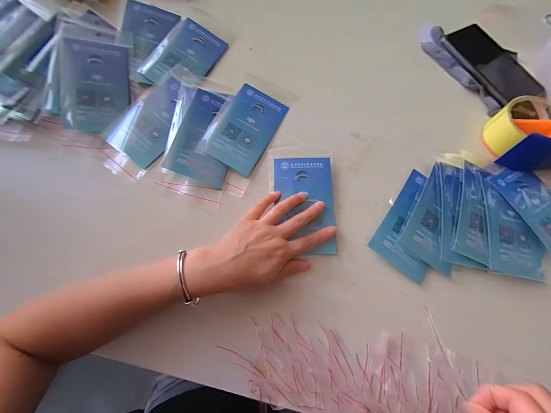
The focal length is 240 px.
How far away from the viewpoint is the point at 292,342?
287 millimetres

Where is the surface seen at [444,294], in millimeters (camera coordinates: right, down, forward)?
(210, 110, 305)

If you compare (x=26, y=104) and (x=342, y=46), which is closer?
(x=26, y=104)

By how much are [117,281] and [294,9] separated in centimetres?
57.9

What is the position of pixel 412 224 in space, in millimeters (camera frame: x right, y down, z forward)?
(174, 23, 310)

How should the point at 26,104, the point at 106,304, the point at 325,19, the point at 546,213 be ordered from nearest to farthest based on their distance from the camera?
the point at 106,304 → the point at 546,213 → the point at 26,104 → the point at 325,19

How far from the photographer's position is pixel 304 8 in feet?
1.654

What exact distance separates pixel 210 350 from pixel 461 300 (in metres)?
0.312

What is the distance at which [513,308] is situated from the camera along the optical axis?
30.4 cm

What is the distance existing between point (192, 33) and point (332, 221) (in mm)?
390

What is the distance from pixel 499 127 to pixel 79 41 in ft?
2.052

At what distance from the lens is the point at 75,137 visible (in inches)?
14.56

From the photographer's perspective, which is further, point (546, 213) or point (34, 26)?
point (34, 26)

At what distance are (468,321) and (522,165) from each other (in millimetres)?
233

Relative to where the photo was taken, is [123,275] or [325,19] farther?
[325,19]

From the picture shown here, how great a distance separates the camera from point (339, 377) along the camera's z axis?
0.906 ft

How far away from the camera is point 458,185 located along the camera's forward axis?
1.073 feet

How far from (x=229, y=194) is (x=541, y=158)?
0.437 meters

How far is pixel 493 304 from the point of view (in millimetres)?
302

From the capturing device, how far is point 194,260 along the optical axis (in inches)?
10.32

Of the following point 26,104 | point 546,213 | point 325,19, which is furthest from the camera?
point 325,19

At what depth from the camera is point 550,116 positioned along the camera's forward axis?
0.346 m

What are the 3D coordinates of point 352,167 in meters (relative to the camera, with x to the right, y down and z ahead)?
(0.111, -0.057, 0.354)
